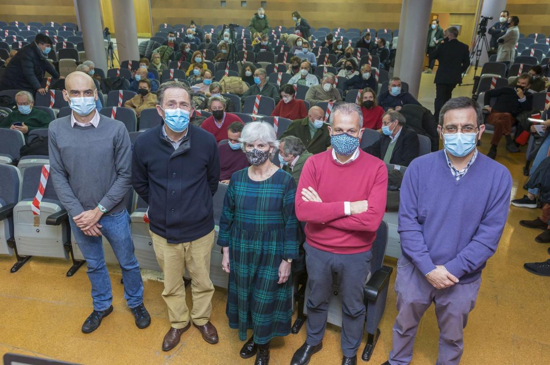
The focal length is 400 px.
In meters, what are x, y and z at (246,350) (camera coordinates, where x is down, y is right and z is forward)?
(1.14, -0.20, 2.70)

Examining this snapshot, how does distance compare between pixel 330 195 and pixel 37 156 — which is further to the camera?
pixel 37 156

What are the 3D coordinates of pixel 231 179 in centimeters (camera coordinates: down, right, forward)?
(-2, -27, 248)

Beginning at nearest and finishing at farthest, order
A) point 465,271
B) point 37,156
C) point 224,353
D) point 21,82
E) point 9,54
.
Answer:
point 465,271 < point 224,353 < point 37,156 < point 21,82 < point 9,54

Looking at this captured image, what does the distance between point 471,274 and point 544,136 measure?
3.60 m

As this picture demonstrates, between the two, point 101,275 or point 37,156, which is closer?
point 101,275

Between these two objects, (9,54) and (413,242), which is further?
(9,54)

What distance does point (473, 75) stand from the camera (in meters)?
12.9

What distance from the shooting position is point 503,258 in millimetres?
3859

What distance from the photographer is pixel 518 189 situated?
5.35 metres

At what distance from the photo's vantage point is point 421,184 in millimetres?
2170

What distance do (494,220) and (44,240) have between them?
357 centimetres

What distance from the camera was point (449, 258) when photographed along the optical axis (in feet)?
7.02

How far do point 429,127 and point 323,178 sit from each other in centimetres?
342

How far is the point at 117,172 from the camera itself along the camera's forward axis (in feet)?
8.80

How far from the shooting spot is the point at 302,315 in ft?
9.94

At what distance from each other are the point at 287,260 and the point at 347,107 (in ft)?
3.21

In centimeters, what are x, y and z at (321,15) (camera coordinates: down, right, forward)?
(-786, 221, 1878)

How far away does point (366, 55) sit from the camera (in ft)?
38.2

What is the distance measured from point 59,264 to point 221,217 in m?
2.20

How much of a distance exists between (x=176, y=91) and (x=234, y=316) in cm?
149

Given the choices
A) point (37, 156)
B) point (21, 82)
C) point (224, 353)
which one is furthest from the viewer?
point (21, 82)

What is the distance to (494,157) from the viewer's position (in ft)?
20.9
